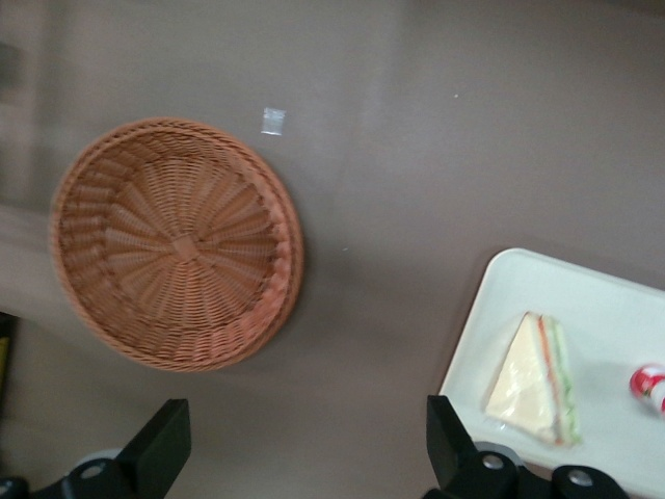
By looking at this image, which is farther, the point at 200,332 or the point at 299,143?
the point at 200,332

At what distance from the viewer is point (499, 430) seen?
535 millimetres

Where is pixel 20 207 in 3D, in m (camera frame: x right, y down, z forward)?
(-0.407, -0.062, 0.517)

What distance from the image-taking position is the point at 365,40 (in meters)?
0.462

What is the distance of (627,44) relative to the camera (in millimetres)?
449

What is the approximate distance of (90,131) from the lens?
495 mm

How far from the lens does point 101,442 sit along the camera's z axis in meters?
0.572

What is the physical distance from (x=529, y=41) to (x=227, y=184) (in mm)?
385

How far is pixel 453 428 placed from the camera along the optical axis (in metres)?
0.120

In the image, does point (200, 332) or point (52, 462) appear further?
point (52, 462)

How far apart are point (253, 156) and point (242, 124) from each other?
76 mm

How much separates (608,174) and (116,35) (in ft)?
1.985

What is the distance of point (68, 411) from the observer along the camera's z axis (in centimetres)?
56.6

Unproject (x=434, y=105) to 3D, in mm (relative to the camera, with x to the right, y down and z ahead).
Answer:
(116, -176, 471)

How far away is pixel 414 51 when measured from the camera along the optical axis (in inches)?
18.18

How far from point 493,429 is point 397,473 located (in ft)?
0.473

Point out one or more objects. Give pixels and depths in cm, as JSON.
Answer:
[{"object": "tray", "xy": [614, 301], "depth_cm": 49.8}]
